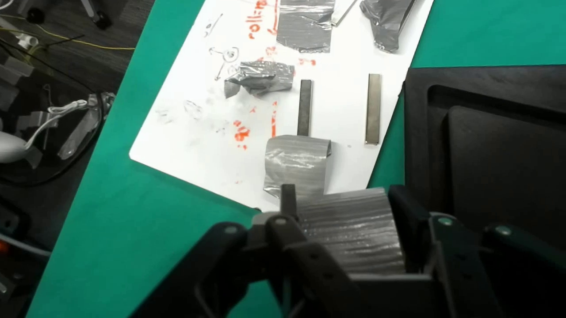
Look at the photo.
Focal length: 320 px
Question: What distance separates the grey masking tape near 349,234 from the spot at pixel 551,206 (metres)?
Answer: 0.147 metres

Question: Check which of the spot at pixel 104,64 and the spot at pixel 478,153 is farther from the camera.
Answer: the spot at pixel 104,64

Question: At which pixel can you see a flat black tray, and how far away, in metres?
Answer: 499,145, 0.215 metres

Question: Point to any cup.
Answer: no cup visible

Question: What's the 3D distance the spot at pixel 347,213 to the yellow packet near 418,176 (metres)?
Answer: not in this picture

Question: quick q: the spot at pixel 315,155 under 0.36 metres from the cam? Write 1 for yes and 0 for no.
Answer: 1

